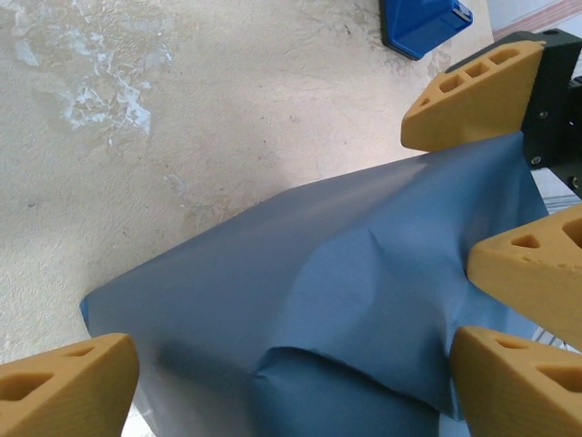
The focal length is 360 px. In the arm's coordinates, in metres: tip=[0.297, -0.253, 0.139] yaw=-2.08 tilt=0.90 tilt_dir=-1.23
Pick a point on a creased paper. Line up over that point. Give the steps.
Creased paper: at (318, 291)
Spot straight below the gripper: (290, 345)
Offset right in the picture ≈ -0.005 m (measured in the arm's xy plane; from this camera angle, the point appears right of the landing spot)
Offset up in the picture ≈ 0.015 m
Picture right, in the arm's axes = (cos(yaw), sin(yaw)) = (cos(-2.08), sin(-2.08)) = (-0.487, -0.873)
Picture up, in the arm's axes = (-sin(yaw), cos(yaw)) = (0.873, -0.487)
Move = offset right × picture right + offset up × picture up = -0.005 × (-0.487, -0.873) + 0.015 × (0.873, -0.487) = (0.016, -0.003) m
Target = tip + move = (0.297, -0.253) + (0.016, -0.003) = (0.313, -0.256) m
Distance to move = √(0.016² + (-0.003)²) = 0.016 m
Lined up before moving (within 0.02 m)? 0.016 < 0.02, so yes
